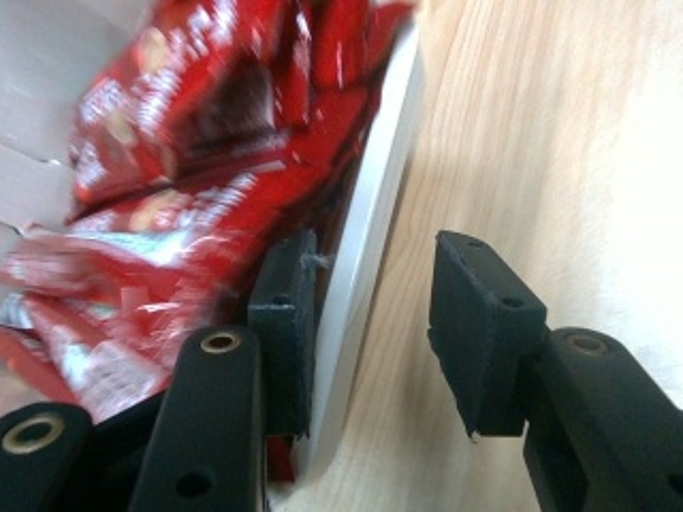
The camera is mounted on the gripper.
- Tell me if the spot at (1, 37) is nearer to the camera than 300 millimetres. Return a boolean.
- true
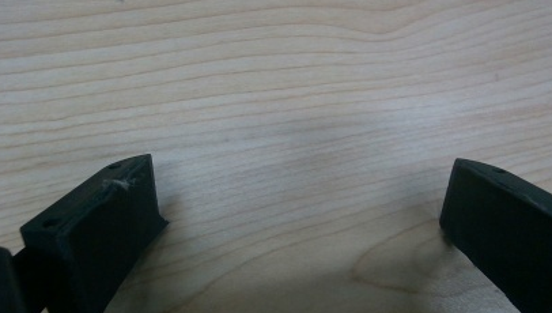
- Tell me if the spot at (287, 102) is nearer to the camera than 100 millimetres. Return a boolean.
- false
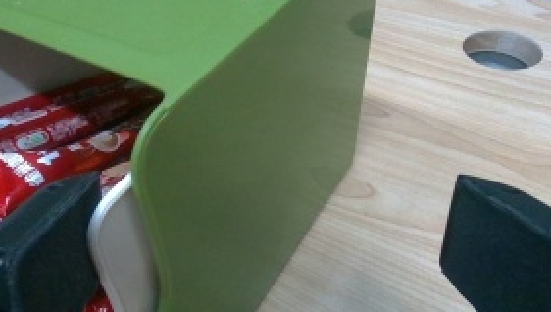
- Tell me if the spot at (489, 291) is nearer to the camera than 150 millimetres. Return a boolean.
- true
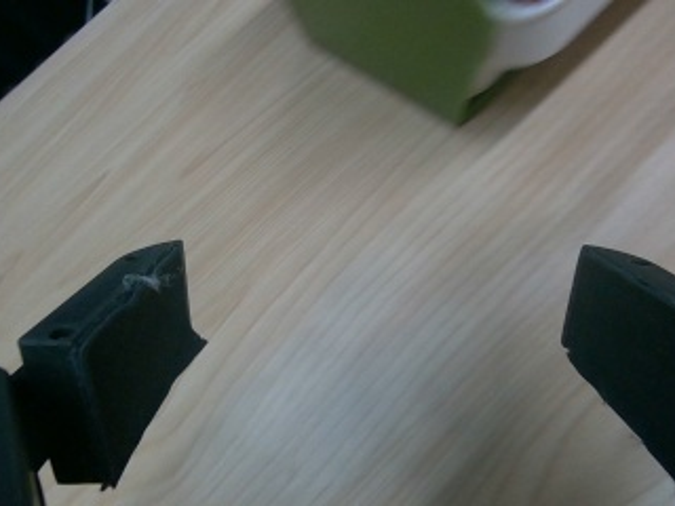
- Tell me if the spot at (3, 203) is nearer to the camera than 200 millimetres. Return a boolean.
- false
